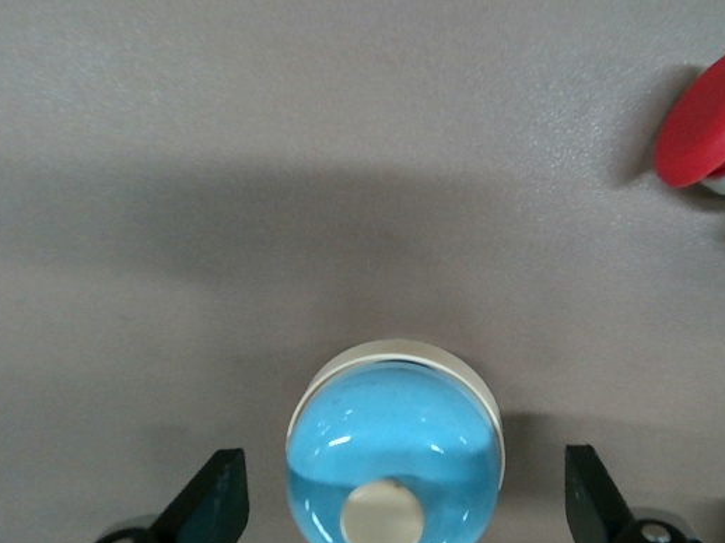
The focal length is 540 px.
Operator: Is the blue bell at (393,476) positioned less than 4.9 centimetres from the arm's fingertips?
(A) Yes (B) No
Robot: A
